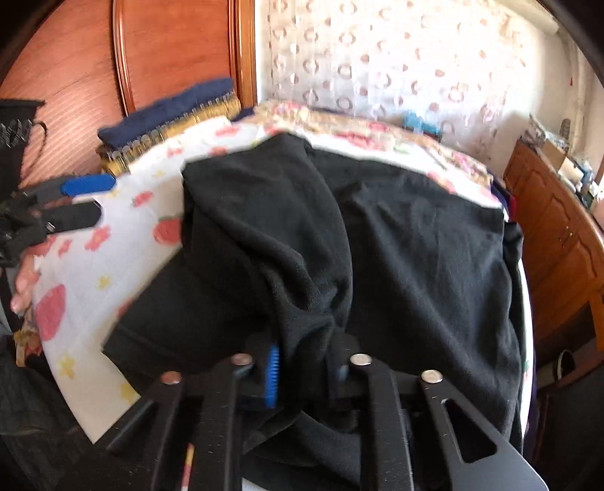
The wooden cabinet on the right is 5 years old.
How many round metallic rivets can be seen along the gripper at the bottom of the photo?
Four
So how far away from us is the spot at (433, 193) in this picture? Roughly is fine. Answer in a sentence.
From where the picture was taken, the spot at (433, 193) is about 8 inches away.
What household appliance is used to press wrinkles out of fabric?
An iron
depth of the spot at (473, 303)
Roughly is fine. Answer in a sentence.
Looking through the camera, the spot at (473, 303) is about 5 inches away.
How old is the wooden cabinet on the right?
The wooden cabinet on the right is 5 years old.
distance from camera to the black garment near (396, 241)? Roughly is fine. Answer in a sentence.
Relative to the camera, the black garment near (396, 241) sits at a depth of 6 inches.
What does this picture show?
A black garment lies on a bed with a patterned sheet, with a black gripper at the bottom, another gripper at the left and wooden furniture around.
